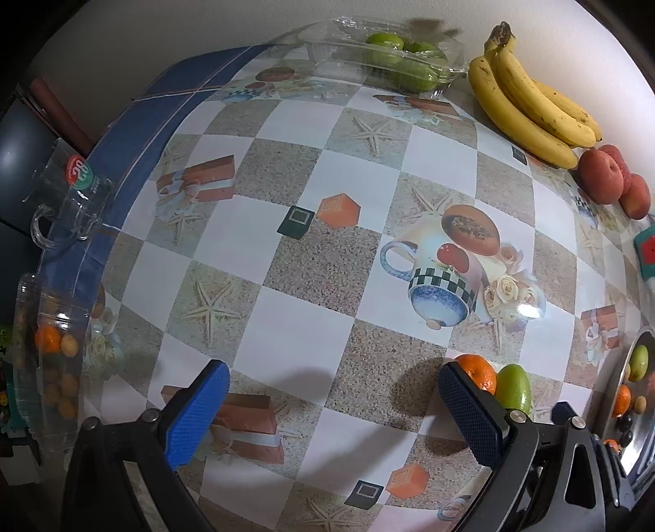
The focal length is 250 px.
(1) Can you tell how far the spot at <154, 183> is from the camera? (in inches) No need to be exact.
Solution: about 8 in
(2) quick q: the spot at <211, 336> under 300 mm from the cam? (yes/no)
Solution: yes
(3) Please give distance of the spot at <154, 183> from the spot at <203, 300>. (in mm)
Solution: about 149 mm
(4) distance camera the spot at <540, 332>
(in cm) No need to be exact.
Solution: about 15 cm
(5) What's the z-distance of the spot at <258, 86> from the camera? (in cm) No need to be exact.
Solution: about 22 cm
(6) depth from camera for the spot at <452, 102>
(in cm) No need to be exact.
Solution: about 21 cm
